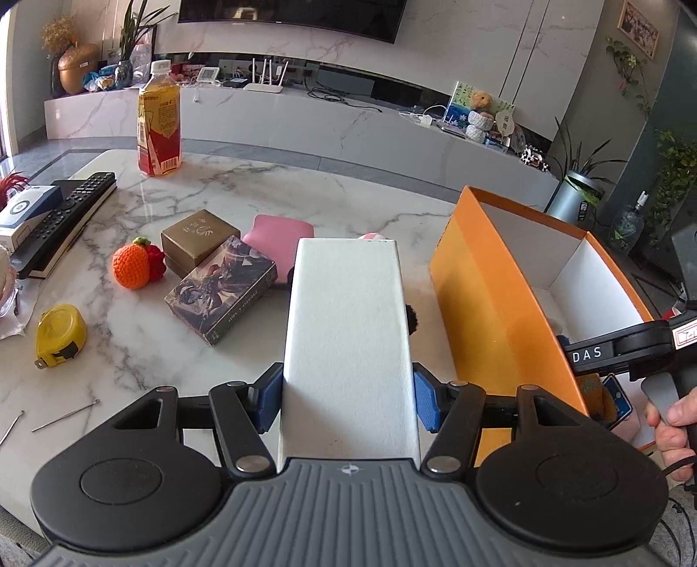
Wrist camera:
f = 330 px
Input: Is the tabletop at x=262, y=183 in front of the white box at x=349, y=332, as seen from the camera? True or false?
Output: False.
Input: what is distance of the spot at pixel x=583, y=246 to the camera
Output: Approx. 35.7 cm.
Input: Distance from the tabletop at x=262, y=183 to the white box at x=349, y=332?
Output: Approx. 38.0 cm.
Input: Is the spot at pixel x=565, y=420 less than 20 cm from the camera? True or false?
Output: True.
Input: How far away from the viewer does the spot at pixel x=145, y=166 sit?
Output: Approx. 39.5 cm.
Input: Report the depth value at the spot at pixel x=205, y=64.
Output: Approx. 139.7 cm.
